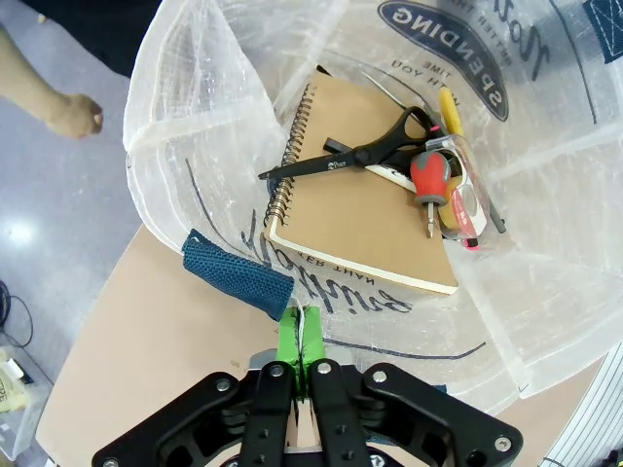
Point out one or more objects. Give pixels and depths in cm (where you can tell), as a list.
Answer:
- navy strap (234,277)
- spiral notebook (360,204): 26.5 cm
- red-handled screwdriver (426,180): 28.3 cm

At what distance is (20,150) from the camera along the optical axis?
1.30 m

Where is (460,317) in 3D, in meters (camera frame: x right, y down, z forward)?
(0.099, 0.052, 0.213)

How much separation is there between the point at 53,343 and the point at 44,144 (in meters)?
0.93

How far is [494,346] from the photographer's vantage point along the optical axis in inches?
6.81

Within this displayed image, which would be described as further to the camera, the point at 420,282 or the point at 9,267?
the point at 9,267

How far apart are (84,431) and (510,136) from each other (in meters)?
0.58

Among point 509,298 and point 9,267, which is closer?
point 509,298

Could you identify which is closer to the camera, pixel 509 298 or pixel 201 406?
pixel 201 406

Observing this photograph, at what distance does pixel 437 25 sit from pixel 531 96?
3.84 inches

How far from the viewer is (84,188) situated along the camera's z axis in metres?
1.29

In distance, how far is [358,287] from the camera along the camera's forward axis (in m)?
0.24

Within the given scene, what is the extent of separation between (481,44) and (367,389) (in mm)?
266

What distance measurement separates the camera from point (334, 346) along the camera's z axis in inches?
7.27

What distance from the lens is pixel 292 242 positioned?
22.3cm

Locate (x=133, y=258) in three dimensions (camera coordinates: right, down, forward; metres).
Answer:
(-0.197, 0.023, 0.359)

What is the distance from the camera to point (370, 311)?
220 millimetres

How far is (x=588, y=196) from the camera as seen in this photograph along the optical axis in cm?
18.2
